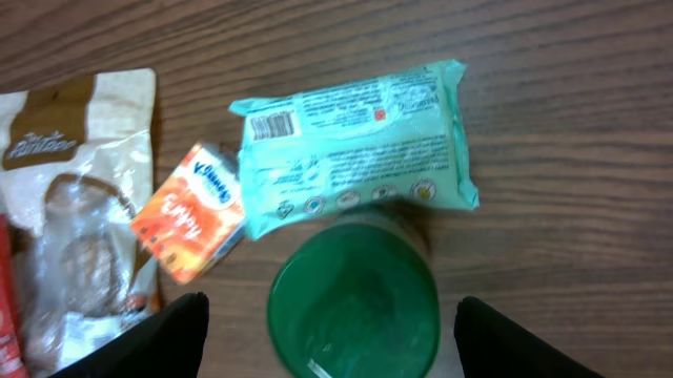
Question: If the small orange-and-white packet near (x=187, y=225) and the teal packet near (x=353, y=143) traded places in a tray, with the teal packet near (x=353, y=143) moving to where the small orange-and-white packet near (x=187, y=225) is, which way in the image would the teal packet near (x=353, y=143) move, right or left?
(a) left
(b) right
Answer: a

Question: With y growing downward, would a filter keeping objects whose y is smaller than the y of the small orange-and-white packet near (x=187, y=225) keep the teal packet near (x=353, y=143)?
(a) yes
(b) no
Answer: a

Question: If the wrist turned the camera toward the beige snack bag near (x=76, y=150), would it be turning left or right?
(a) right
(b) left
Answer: b

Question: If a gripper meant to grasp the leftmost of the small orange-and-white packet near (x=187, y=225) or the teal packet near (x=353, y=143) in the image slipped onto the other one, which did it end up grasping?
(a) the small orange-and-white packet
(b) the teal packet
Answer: b

